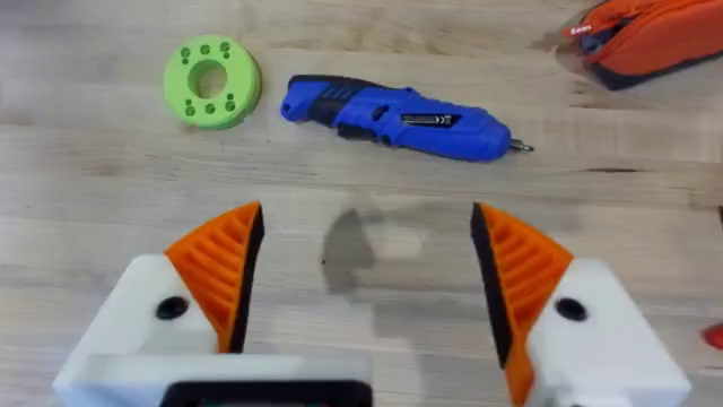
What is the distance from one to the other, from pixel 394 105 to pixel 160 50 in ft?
0.806

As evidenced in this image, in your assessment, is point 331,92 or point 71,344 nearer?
point 331,92

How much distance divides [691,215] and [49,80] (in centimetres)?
63.1

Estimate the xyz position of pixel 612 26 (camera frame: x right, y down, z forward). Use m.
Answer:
(0.196, -0.136, 0.328)

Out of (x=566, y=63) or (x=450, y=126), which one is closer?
(x=450, y=126)

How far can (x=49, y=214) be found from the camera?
40.4 centimetres

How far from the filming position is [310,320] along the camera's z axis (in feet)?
1.263

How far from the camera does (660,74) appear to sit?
1.261 feet

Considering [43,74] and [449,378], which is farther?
[43,74]

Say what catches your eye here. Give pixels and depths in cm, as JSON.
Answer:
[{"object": "screwdriver", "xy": [394, 119], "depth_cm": 35.2}, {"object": "green disc", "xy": [211, 78], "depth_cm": 40.4}, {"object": "orange case", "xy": [654, 33], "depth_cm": 31.6}]

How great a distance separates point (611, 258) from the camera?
0.376 meters

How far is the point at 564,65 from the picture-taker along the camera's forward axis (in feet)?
1.282

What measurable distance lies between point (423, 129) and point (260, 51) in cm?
18.4

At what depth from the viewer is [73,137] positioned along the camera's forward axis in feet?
1.340

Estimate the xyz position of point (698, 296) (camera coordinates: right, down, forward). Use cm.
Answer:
(29.9, 8.9, 37.0)

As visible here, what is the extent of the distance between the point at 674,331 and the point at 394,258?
0.848ft

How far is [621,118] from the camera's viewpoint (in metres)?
0.385

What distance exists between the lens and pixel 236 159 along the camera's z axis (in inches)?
15.72
